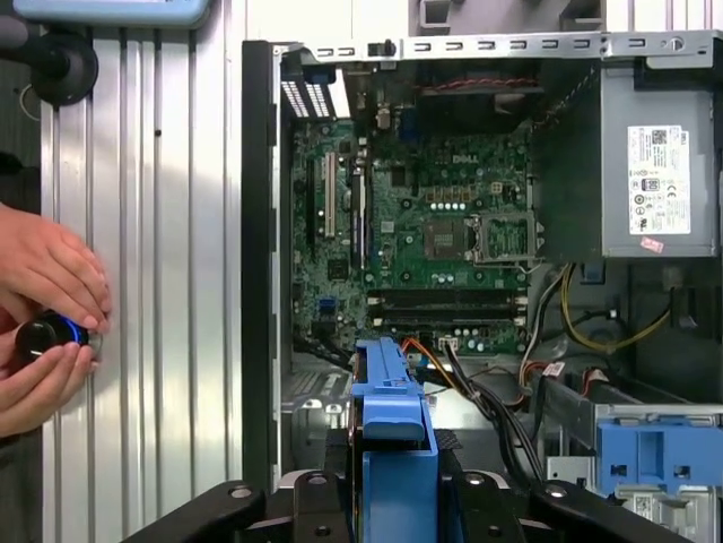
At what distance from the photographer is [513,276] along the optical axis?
464mm

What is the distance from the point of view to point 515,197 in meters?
0.46

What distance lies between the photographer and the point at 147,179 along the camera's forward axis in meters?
0.50

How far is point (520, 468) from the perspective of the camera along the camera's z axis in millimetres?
359

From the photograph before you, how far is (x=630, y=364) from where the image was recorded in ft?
1.48

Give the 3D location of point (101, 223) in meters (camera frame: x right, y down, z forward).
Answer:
(-0.294, -0.062, 0.506)

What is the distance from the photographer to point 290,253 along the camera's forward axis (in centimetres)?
47.5

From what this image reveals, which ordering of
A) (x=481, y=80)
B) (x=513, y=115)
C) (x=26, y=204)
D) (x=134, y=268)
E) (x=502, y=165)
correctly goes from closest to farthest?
(x=481, y=80), (x=513, y=115), (x=502, y=165), (x=134, y=268), (x=26, y=204)

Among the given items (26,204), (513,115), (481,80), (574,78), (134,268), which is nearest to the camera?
(481,80)

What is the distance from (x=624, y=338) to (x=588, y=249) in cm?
17.8

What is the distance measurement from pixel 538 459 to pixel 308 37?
482 mm

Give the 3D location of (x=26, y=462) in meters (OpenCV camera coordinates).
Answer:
(-1.054, 0.582, 1.400)

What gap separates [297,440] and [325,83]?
0.36 metres

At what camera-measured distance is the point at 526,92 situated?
12.67 inches

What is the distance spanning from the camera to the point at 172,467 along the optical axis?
49.9 centimetres

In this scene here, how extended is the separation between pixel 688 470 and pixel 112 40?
0.68m

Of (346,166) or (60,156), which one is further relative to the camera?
(60,156)

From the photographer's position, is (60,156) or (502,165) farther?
(60,156)

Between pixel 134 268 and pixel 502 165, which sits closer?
pixel 502 165

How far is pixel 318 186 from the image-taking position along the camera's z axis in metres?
0.47

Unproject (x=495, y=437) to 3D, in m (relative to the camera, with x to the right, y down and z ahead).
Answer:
(0.147, 0.172, 0.483)

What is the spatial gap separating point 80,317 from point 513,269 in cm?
45.6

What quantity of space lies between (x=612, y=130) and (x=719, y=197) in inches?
3.42
